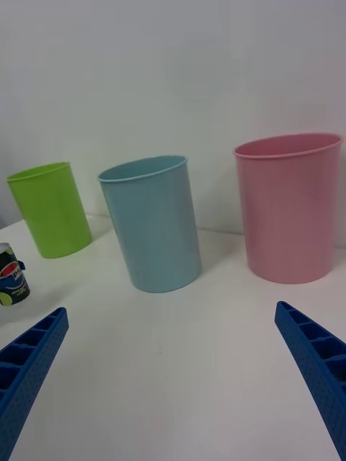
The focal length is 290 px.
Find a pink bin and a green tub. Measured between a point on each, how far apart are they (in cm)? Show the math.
Pink bin: pixel (293, 209), depth ≈ 39.0 cm
Green tub: pixel (52, 209), depth ≈ 69.1 cm
Difference across the image ≈ 45.8 cm
Depth difference = 69.1 - 39.0 = 30.1 cm
Straight-line distance = √(difference across the image² + depth difference²) = √(45.8² + 30.1²) = 54.8 cm
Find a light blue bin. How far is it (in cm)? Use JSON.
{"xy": [155, 223], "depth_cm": 45.2}
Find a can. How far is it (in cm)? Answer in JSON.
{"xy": [11, 277], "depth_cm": 55.9}
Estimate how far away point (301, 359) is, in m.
0.119
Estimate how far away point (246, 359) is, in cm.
36.0
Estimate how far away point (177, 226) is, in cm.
46.9
